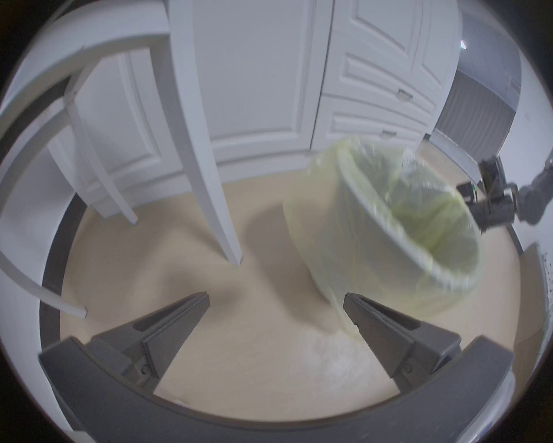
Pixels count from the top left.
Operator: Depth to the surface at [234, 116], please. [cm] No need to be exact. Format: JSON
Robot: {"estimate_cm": 32}
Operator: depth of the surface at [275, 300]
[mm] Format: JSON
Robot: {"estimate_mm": 274}
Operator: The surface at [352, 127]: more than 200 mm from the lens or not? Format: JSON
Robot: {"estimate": true}
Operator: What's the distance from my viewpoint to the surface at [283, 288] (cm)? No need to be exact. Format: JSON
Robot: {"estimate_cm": 29}
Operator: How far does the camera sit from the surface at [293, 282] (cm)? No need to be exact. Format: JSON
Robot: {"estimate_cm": 30}
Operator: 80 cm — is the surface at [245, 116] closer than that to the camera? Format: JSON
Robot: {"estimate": true}
